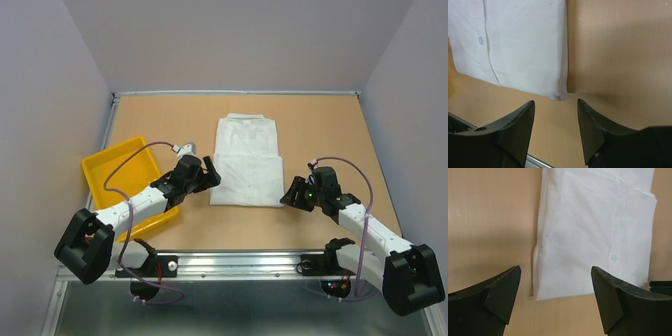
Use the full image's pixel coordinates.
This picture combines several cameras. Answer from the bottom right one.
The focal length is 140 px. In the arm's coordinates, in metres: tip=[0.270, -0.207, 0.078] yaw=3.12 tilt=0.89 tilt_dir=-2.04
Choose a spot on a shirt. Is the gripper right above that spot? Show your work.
Shirt: at (595, 230)
Where the gripper would land: (536, 260)
Gap right in the image: about 0.101 m
Gap up in the image: about 0.046 m
Image right, in the arm's axes = (cos(yaw), sin(yaw)) = (cos(3.12), sin(3.12)) = (-1.000, 0.022)
Image up, in the arm's axes = (-sin(yaw), cos(yaw)) = (-0.022, -1.000)
Move = gap right * image right + gap up * image up = 0.101 * (-1.000, 0.022) + 0.046 * (-0.022, -1.000) = (-0.102, -0.044) m
Target = tip + move = (0.270, -0.207) + (-0.102, -0.044) = (0.168, -0.251) m
Distance to move = sqrt((-0.102)^2 + (-0.044)^2) = 0.111 m
Lined up (within 0.02 m)? 0.111 >= 0.02, so no
